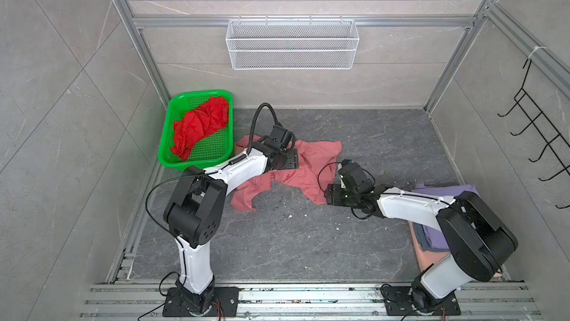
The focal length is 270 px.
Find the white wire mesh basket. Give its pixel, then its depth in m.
(250, 48), 0.898 m
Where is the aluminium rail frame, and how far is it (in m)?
(300, 305), 0.754 m
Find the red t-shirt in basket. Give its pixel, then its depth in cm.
(215, 113), 114.7 cm
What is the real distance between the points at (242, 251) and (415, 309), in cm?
51.1
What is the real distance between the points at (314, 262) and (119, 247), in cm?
64.7
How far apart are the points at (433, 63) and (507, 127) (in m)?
0.374
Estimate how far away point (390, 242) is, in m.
0.859
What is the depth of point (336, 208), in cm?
93.0
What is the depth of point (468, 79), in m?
1.012
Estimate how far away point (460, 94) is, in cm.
106.0
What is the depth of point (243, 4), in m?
0.902
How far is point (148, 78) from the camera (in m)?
1.080
